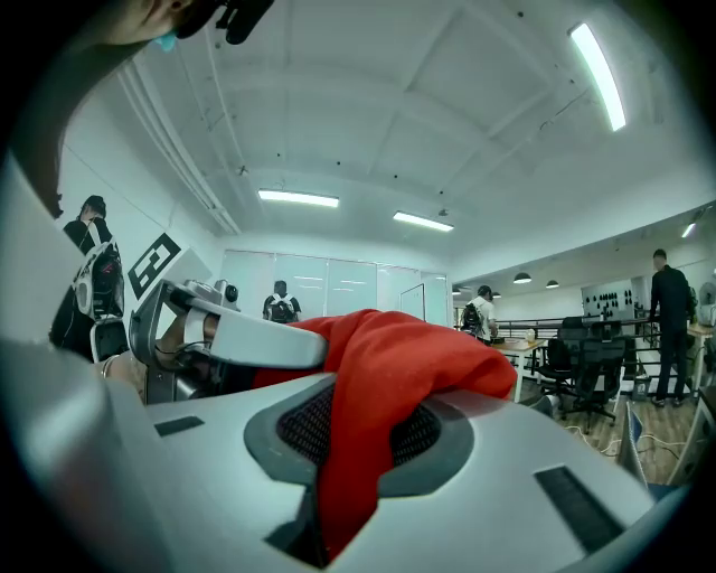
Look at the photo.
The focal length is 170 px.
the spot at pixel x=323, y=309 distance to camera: 3.60 m
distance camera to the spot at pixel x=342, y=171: 2.90 m
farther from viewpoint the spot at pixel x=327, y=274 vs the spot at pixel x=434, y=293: the spot at pixel x=434, y=293
